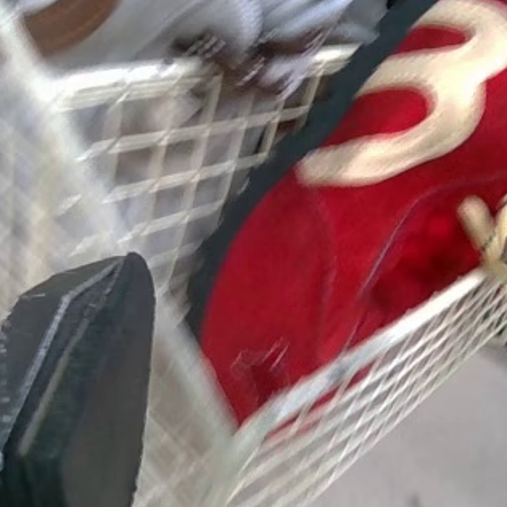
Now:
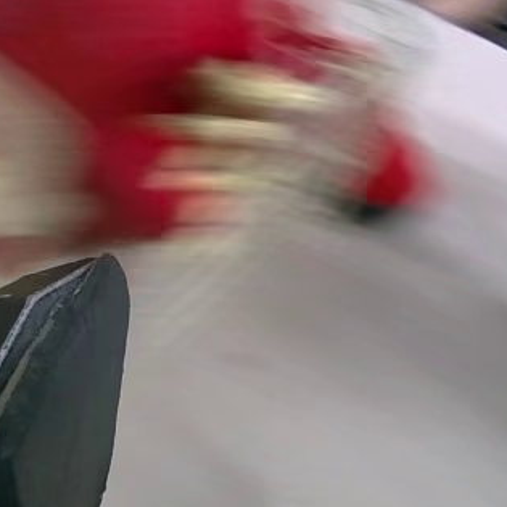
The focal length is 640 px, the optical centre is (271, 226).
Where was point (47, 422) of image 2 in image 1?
on the gripper
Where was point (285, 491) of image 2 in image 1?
out of view
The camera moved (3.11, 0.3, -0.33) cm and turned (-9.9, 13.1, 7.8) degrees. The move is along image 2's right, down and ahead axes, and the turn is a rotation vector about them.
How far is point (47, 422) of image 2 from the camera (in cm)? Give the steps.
In image 1: it moves with the camera, so can't triangulate
Depth by eye ≈ 6.4 cm
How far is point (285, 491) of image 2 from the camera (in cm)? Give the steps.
In image 1: out of view, so can't triangulate
Depth by eye ≈ 21.0 cm
